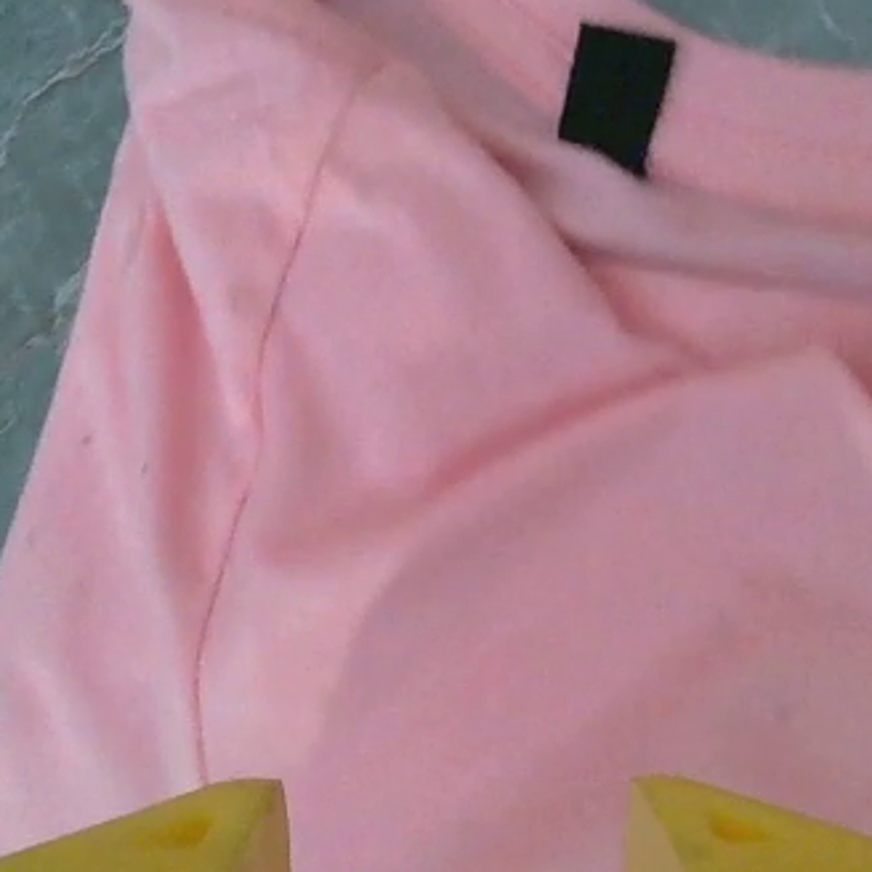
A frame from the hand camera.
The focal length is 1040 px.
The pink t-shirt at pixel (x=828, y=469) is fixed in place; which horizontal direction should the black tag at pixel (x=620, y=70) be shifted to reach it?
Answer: Right
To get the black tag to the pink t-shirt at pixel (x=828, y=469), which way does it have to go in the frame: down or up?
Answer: Down
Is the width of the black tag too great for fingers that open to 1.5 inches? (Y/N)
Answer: N
